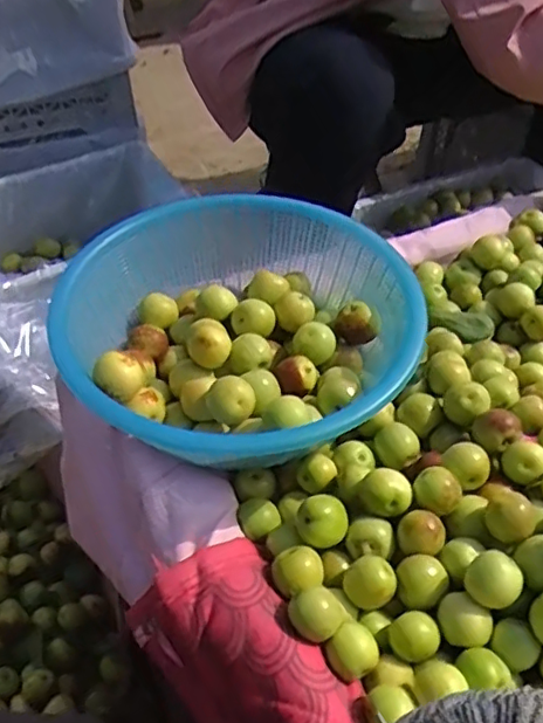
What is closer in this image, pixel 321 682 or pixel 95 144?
pixel 321 682

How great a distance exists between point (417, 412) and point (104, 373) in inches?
9.49

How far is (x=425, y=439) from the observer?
53.7 cm

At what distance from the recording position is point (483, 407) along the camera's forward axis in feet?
1.70

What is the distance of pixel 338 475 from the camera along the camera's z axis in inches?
19.83

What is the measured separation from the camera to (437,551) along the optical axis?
44.9 centimetres

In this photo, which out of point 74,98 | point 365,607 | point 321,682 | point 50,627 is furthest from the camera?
point 74,98

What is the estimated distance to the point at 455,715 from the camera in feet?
0.76

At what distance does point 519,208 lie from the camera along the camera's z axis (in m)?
0.83

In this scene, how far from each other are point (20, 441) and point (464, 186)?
788 mm

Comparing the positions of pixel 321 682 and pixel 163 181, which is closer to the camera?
pixel 321 682

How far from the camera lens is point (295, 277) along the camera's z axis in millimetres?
610

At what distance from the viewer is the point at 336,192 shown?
888 millimetres

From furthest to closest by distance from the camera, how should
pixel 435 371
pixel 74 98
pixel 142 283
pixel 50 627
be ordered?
pixel 74 98 > pixel 50 627 > pixel 142 283 > pixel 435 371

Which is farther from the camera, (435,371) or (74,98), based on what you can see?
(74,98)

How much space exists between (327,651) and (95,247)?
0.36 m

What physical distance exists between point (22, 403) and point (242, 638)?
20.73 inches

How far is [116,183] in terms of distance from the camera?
121.3 cm

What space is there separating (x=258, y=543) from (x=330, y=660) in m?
0.11

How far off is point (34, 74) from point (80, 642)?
0.88 meters

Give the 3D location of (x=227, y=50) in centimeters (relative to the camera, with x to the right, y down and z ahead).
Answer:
(-6.2, -43.5, 98.8)

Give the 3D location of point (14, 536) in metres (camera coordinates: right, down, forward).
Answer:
(-0.317, 0.216, 0.824)

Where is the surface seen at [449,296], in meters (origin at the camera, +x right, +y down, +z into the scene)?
(0.181, -0.065, 0.701)
